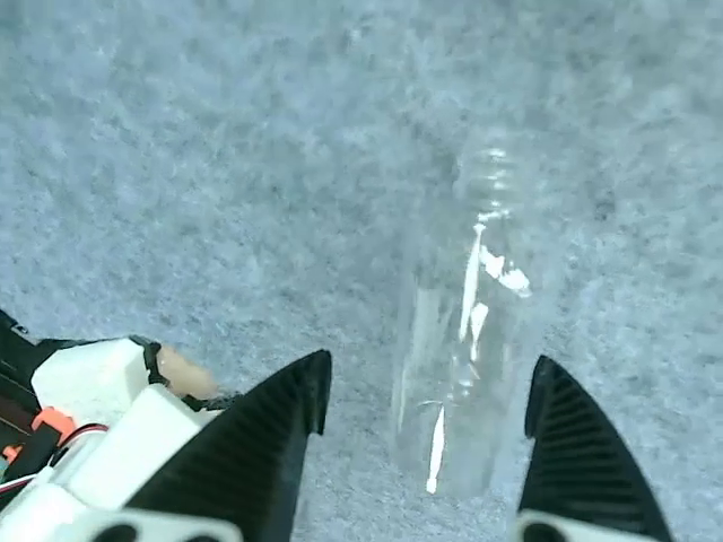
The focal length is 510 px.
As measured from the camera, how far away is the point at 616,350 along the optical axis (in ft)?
0.545

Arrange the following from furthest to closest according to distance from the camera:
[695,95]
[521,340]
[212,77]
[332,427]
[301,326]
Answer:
1. [332,427]
2. [301,326]
3. [521,340]
4. [212,77]
5. [695,95]

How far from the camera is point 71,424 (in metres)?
0.233

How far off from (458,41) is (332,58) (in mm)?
34

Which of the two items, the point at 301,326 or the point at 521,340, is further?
the point at 301,326

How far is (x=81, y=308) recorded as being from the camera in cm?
21.9

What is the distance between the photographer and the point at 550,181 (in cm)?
14.2

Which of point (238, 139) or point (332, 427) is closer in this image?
point (238, 139)

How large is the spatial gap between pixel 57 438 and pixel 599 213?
24.2cm

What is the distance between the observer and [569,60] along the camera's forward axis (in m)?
0.126

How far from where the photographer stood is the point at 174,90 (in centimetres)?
15.5

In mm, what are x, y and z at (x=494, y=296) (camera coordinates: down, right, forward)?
(8, 39, 167)

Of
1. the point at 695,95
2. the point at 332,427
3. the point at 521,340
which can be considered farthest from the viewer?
the point at 332,427

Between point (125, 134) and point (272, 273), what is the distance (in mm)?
66

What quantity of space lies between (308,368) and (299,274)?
7.2 centimetres

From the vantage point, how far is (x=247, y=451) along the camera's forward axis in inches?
3.68

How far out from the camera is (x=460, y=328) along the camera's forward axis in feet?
0.582

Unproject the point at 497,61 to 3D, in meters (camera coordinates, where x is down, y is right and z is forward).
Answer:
(-0.054, 0.031, 0.130)

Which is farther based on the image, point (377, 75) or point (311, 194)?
point (311, 194)

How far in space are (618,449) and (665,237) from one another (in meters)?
0.077

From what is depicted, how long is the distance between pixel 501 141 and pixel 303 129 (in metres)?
0.058

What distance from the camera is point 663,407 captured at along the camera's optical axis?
6.82 inches

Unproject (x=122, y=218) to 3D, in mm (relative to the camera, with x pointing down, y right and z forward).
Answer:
(-20, -92, 188)
